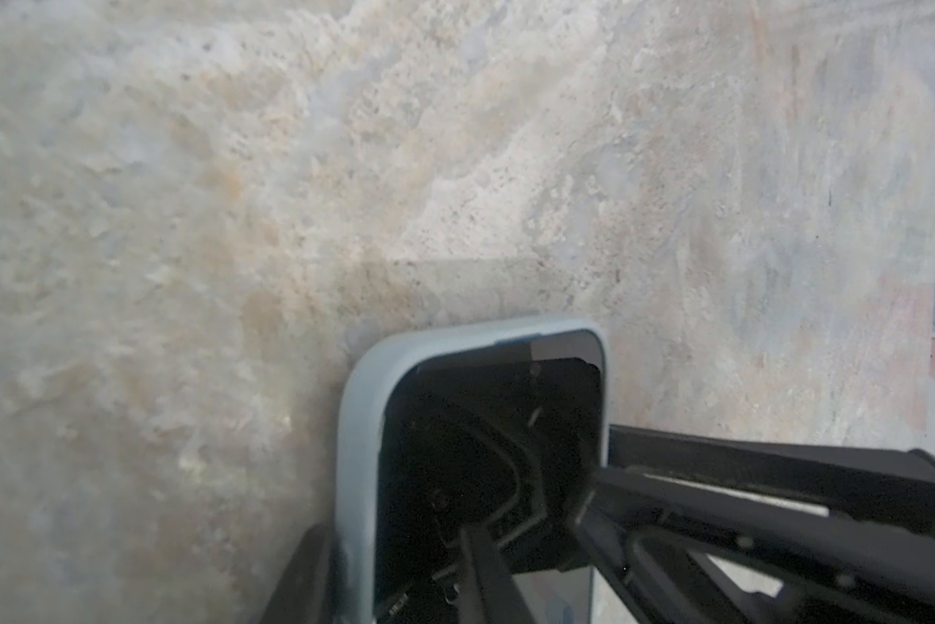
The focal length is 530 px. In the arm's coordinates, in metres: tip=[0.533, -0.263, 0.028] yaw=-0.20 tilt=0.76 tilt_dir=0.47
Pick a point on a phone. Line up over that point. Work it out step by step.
Phone: at (470, 436)
Going straight down, the gripper lands at: (391, 556)
Gap right in the picture ≈ 0.017 m
Gap up in the picture ≈ 0.017 m
Picture right, in the arm's axes = (cos(yaw), sin(yaw)) = (cos(-0.20), sin(-0.20)) = (0.980, -0.199)
Picture up, in the arm's axes = (-sin(yaw), cos(yaw)) = (0.199, 0.980)
Move = gap right × picture right + gap up × picture up = 0.017 × (0.980, -0.199) + 0.017 × (0.199, 0.980) = (0.020, 0.013) m
Goal = tip + move = (0.533, -0.263) + (0.020, 0.013) = (0.553, -0.250) m
Length of the move = √(0.020² + 0.013²) = 0.024 m
Lined up already (within 0.02 m)? 0.024 ≥ 0.02, so no
